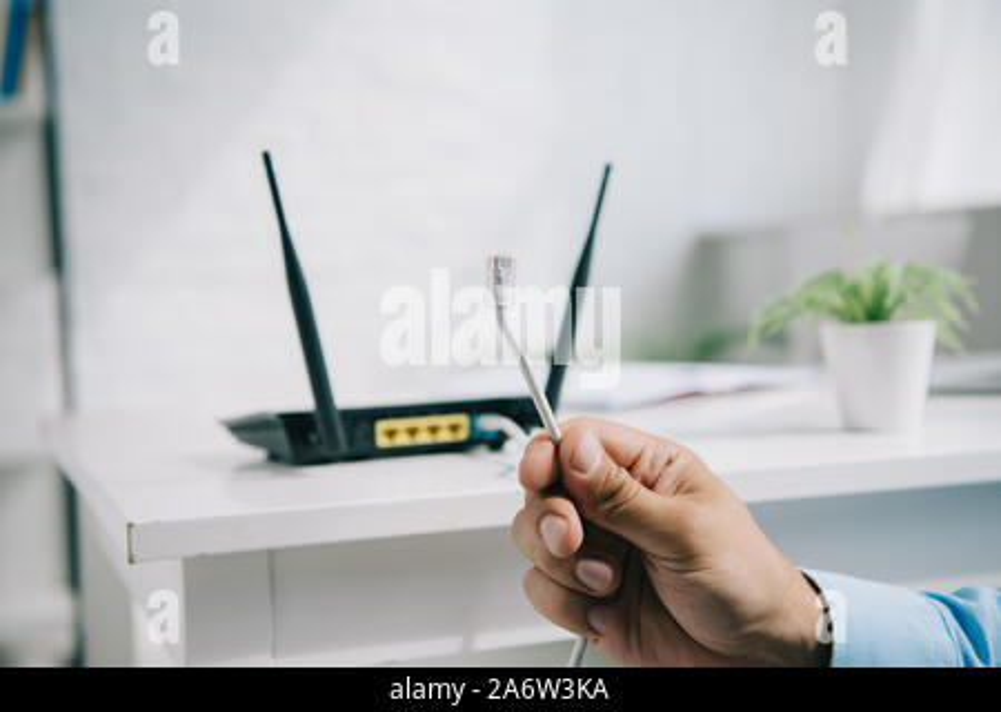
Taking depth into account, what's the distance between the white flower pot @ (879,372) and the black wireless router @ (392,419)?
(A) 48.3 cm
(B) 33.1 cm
(B) 33.1 cm
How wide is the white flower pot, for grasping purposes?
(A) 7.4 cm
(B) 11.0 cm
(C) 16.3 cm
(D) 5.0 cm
(A) 7.4 cm
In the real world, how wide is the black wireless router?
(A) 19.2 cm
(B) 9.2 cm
(A) 19.2 cm
